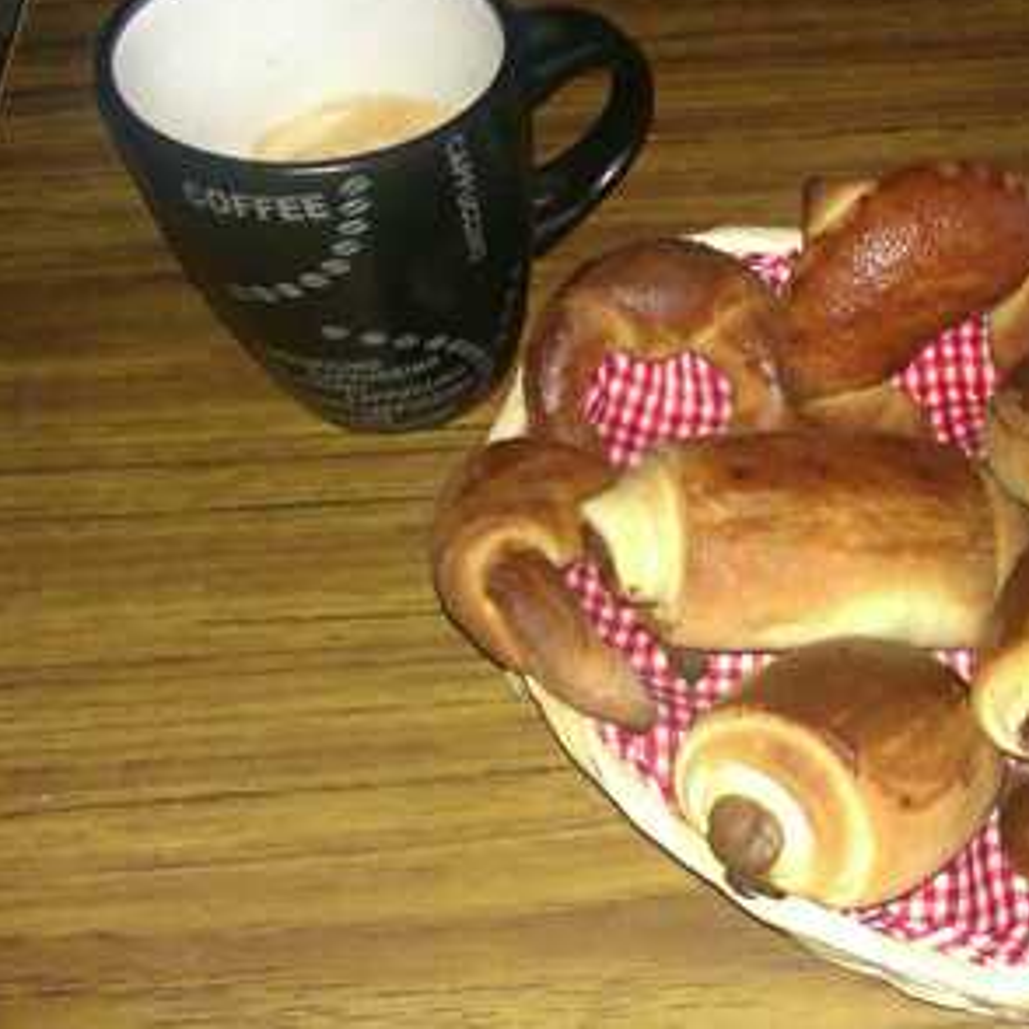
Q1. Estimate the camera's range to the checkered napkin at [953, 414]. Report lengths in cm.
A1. 66.8

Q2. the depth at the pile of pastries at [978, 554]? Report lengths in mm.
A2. 587

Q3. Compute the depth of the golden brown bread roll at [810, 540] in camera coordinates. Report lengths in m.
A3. 0.568

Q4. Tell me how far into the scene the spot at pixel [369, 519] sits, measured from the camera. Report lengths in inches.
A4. 26.4

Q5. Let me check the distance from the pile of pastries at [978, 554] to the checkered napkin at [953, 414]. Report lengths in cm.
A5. 8.7

